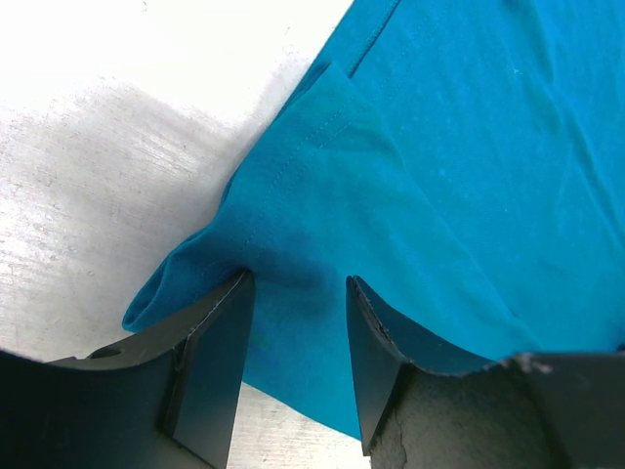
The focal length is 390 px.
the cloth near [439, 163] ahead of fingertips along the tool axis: 3 inches
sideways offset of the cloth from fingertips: 3 inches right
